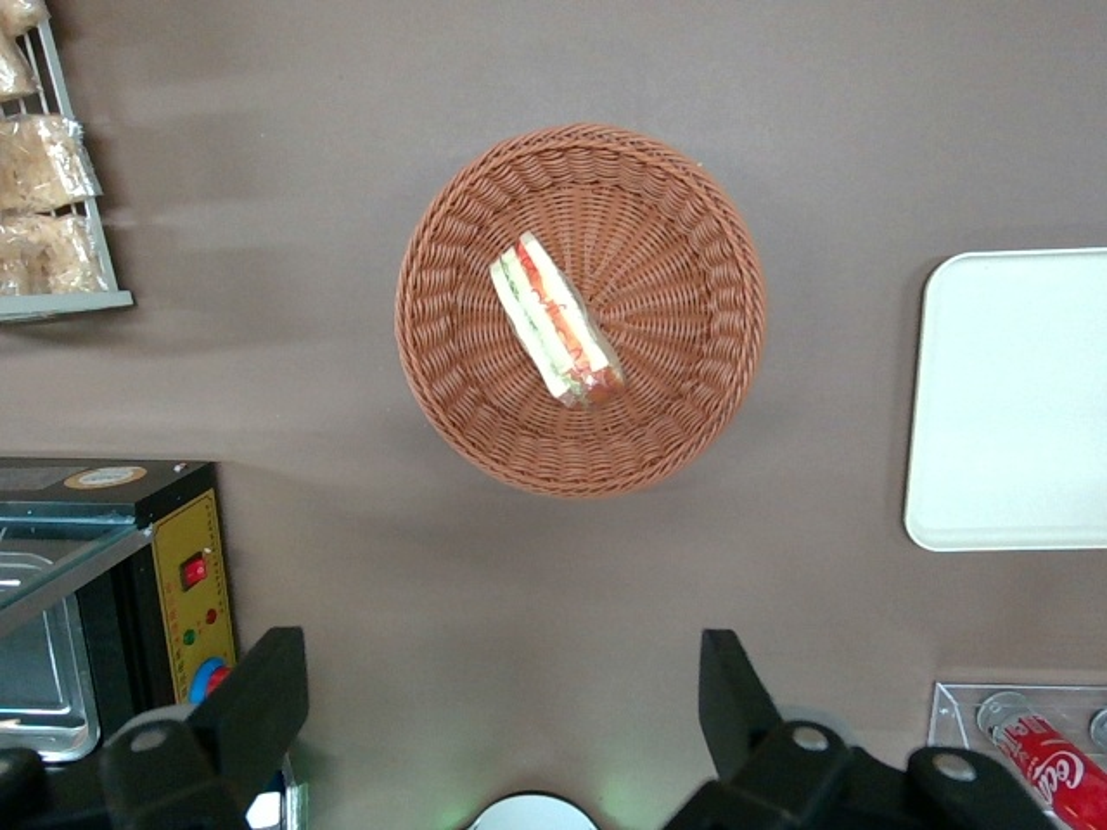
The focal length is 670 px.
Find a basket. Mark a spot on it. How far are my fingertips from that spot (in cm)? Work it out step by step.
Where the fingertips would meet: at (508, 638), depth ≈ 16.3 cm
Basket: at (452, 398), depth ≈ 57.0 cm
Forward = object depth − fingertip depth = 57.0 − 16.3 = 40.7 cm
Right of the fingertips ≈ -7.8 cm
Down from the fingertips ≈ -7.4 cm
Total distance = √(forward² + right² + down²) = √(40.7² + (-7.8)² + (-7.4)²) = 42.1 cm
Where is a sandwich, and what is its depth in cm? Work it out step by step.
Location: (554, 322)
Edges: (519, 340), (581, 302)
Size in the image = √((581 − 519)² + (340 − 302)²) = 73 px
True size ≈ 5.3 cm
Depth = focal length × true size / size in the image = 670 × 5.3 / 73 = 48.6 cm
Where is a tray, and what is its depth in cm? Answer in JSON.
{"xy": [1012, 405], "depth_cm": 58.0}
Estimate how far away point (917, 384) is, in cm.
57.8
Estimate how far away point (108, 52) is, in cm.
55.0
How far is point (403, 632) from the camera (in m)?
0.666
